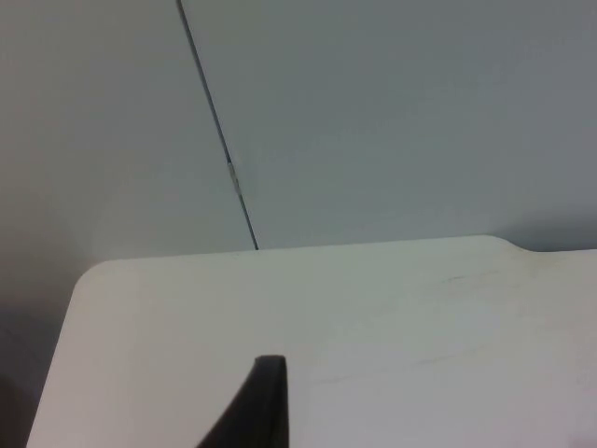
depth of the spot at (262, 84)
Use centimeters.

Approx. 47.6 centimeters

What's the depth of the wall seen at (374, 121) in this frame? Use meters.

Approx. 0.509 meters

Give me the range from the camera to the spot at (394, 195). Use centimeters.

Approx. 59.1 centimeters

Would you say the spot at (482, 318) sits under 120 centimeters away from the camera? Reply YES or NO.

YES

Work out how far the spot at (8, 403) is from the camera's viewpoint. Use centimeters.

Approx. 94.6 centimeters

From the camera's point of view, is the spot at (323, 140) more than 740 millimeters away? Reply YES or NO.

NO

